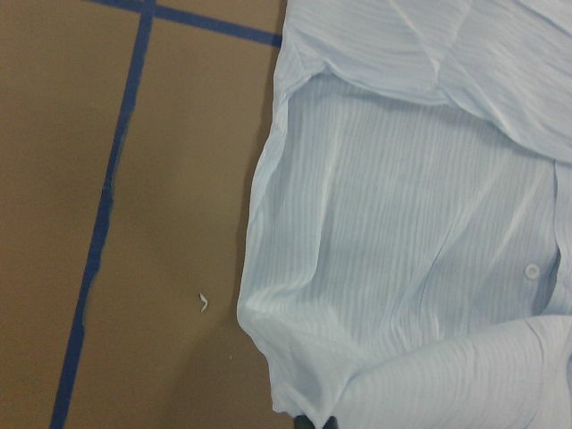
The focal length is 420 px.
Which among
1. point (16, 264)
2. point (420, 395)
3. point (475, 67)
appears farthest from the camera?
point (475, 67)

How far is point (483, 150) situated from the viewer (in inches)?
13.33

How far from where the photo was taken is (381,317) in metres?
0.318

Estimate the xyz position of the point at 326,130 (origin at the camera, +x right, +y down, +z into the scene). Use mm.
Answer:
(31, -67, 321)

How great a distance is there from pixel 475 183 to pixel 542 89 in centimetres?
10.0

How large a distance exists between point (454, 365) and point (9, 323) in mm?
289

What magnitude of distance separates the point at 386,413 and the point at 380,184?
17.4cm

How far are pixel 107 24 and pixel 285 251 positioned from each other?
21.3 centimetres

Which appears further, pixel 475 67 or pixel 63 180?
pixel 475 67

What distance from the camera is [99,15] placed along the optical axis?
305mm

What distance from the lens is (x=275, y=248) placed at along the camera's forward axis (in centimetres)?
30.9

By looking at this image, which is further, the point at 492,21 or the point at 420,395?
the point at 492,21

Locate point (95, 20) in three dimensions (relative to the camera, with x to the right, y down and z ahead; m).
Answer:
(-0.141, -0.145, 0.305)

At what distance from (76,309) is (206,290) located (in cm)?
9.1

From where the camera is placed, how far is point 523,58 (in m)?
0.345

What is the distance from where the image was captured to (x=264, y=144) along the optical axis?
0.992 feet

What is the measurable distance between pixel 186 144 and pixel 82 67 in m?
0.092

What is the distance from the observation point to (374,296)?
1.045 ft

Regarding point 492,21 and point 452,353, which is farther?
point 492,21

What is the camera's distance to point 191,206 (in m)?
0.306

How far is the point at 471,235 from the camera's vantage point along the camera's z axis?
0.333 m

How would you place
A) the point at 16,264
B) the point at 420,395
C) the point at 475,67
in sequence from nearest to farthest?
the point at 420,395 → the point at 16,264 → the point at 475,67

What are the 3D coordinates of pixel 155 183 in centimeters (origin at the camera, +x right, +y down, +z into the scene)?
(-9.5, -2.4, 30.4)
